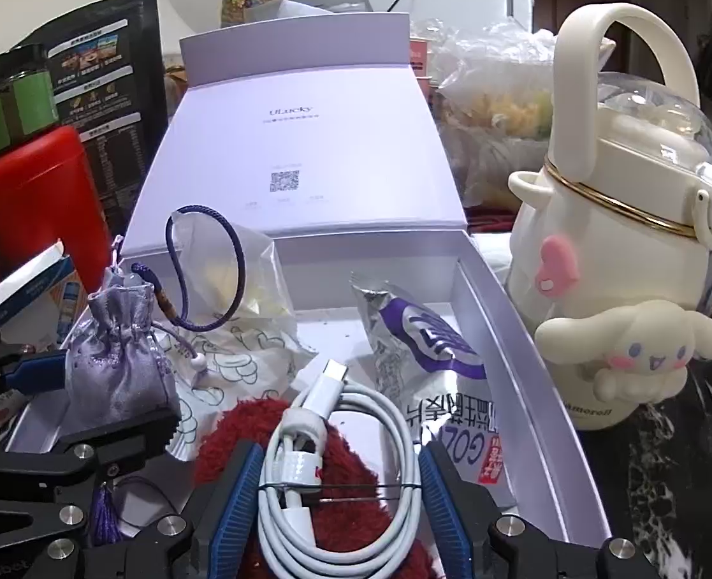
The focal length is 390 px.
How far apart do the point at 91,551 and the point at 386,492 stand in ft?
0.283

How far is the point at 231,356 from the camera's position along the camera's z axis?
0.540 ft

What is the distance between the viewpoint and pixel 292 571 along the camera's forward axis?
80mm

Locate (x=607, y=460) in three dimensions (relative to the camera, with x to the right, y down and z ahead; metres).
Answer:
(0.131, 0.082, 0.157)

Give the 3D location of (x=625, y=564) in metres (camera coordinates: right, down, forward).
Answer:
(0.056, 0.052, 0.050)

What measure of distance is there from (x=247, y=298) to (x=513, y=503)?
14.6 cm

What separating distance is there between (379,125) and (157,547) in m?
0.290

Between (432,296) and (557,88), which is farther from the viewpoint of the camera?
(432,296)

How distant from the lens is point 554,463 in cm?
11.8

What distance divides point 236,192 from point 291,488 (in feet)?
0.658

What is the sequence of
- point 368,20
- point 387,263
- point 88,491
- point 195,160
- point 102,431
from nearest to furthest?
point 88,491
point 102,431
point 387,263
point 195,160
point 368,20

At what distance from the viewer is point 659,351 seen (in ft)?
0.356

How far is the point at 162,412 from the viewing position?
0.419 ft

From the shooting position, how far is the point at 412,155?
262 millimetres

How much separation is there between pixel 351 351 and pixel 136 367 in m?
0.126

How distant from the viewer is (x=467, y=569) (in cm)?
6.0

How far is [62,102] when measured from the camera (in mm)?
264

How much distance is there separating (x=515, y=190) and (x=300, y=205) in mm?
134

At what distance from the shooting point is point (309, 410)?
11.7cm

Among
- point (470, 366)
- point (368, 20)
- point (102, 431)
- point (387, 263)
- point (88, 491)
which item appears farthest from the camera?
point (368, 20)

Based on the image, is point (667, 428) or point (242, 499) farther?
point (667, 428)

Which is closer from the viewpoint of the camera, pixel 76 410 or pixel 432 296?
pixel 76 410

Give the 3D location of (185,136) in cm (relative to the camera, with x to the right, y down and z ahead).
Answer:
(-13.9, -13.2, 28.8)
